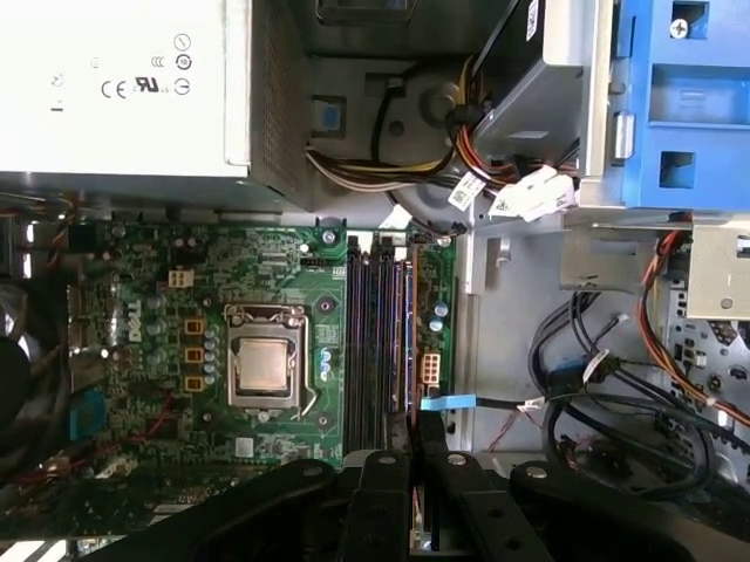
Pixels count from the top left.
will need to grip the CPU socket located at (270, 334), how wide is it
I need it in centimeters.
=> About 4.9 centimeters across.
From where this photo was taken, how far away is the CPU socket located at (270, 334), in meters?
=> Depth: 0.291 meters.
